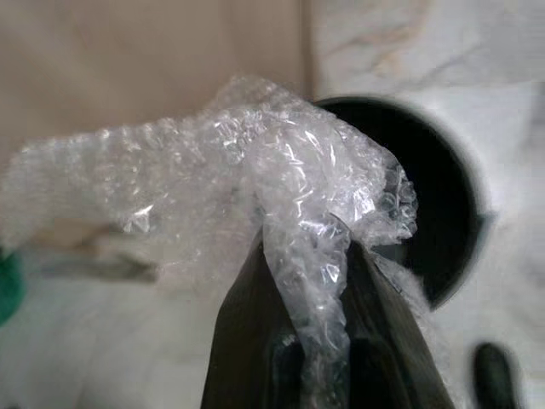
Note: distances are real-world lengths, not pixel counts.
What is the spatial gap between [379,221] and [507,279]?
26.21 inches

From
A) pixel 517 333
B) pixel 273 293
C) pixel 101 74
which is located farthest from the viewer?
pixel 517 333

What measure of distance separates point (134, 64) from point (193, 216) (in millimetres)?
346

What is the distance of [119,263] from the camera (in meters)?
0.835

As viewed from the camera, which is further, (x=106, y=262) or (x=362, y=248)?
(x=106, y=262)

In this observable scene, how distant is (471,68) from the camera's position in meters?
0.811

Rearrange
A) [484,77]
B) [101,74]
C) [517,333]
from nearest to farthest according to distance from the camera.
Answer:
[101,74] → [517,333] → [484,77]

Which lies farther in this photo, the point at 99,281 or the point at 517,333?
the point at 99,281

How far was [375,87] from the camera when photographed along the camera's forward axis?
0.817 m

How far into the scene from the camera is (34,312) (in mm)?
842

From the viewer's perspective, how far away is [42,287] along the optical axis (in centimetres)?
84.8

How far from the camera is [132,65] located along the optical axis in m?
0.398

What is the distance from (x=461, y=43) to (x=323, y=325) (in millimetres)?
976

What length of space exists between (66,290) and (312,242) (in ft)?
3.113

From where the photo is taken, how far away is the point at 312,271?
0.066m

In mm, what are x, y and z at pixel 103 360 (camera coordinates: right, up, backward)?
(-401, -371, -808)

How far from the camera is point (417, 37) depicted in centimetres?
84.1

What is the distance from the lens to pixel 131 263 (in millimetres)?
830

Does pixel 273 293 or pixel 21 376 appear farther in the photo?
pixel 21 376

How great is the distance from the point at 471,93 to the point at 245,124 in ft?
2.803

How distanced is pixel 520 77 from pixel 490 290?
51.8cm

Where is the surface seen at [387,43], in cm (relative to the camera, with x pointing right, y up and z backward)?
(27.8, 39.1, -84.5)

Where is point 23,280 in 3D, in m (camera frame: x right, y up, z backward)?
(-0.622, -0.194, -0.856)
